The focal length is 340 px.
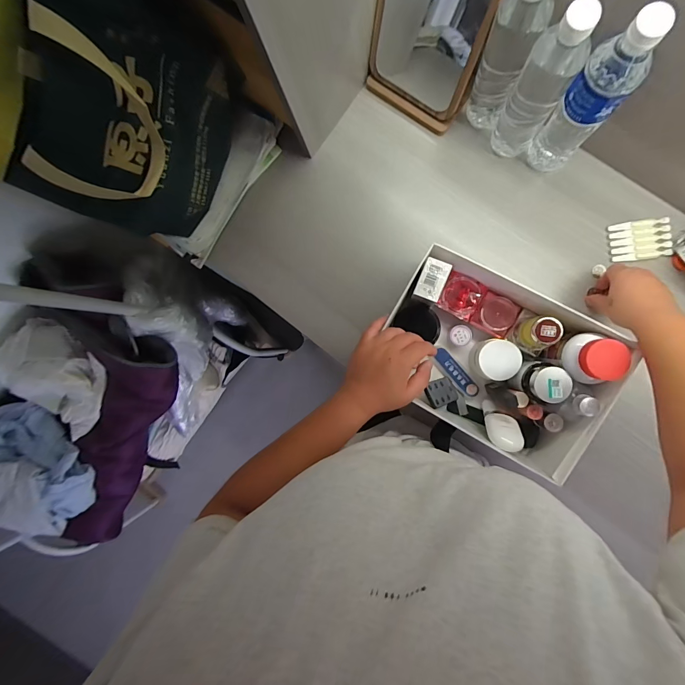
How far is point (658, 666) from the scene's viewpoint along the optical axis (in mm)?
181

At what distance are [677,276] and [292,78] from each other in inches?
24.56

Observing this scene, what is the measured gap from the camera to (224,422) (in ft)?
5.083

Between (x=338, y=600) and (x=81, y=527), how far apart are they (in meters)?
1.095

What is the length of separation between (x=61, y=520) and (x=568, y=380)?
1.205 metres

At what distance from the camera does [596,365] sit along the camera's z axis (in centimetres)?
42.1

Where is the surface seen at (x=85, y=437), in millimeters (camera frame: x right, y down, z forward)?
(-644, 237, 853)

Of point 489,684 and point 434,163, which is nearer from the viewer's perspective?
point 489,684

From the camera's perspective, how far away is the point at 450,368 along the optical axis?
55.3 centimetres

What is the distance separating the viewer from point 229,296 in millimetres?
977

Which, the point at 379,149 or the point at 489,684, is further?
the point at 379,149

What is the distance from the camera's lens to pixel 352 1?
439 millimetres

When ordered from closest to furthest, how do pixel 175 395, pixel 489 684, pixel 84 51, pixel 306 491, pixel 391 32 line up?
pixel 489 684
pixel 306 491
pixel 84 51
pixel 391 32
pixel 175 395

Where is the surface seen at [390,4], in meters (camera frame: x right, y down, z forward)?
(0.069, -0.486, 0.490)

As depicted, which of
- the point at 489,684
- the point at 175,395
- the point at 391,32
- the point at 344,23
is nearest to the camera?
the point at 489,684

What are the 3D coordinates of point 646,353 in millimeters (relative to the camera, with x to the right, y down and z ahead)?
(358, 13, 402)

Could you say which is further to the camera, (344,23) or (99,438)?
(99,438)

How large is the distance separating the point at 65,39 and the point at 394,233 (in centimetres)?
45.3

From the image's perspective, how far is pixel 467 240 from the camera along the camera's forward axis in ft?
1.850

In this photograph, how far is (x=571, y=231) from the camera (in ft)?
1.778

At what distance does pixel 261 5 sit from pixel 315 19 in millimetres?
99

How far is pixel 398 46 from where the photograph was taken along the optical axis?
23.11 inches

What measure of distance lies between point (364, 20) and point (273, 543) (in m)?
0.647
